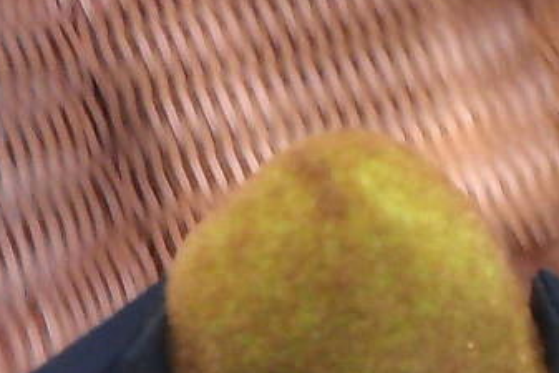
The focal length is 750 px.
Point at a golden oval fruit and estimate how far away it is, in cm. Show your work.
Location: (357, 330)
Edge pixels: (173, 349), (529, 312)
Size in the image = √((529 - 173)² + (349 - 312)²) = 358 px
Physical size ≈ 5.2 cm
Distance from the camera = focal length · physical size / size in the image = 750 · 5.2 / 358 = 10.9 cm
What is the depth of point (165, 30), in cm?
22.4
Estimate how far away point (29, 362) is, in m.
0.184
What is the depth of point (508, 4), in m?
0.222
